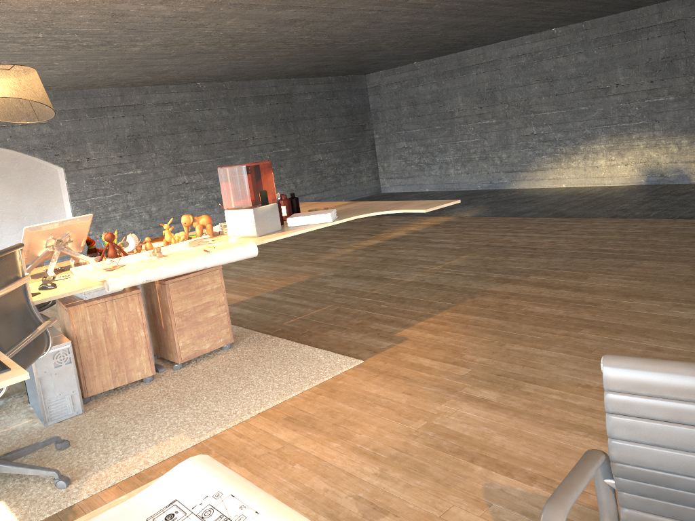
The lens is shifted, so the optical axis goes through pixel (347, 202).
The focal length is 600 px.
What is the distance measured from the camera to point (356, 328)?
4013 millimetres

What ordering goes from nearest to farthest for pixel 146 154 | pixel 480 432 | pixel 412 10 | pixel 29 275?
pixel 480 432
pixel 29 275
pixel 412 10
pixel 146 154

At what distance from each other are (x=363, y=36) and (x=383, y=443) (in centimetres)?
613

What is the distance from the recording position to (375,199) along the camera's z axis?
12.2m

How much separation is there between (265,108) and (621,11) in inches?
243

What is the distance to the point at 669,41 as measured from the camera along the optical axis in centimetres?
849

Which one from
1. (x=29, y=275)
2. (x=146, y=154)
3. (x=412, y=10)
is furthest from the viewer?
(x=146, y=154)

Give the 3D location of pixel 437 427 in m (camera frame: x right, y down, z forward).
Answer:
(0.38, 0.96, 2.56)

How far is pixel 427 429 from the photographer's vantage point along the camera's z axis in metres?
2.56

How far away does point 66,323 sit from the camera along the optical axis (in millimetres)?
3389

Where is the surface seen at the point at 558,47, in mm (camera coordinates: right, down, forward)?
(3416, -2505, 9710)

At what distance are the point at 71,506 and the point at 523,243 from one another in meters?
4.56

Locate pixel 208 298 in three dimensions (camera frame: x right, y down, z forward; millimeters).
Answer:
(-885, 612, 3800)

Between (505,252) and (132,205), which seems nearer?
(505,252)

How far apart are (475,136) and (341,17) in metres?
5.51

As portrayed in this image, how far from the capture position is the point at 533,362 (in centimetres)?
308

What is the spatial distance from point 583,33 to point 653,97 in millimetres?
1478

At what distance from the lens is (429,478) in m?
2.20

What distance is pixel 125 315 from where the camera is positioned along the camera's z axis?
343cm

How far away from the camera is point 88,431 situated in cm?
298

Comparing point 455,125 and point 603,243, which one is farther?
point 455,125

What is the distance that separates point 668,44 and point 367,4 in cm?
512

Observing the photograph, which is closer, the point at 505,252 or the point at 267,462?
the point at 267,462
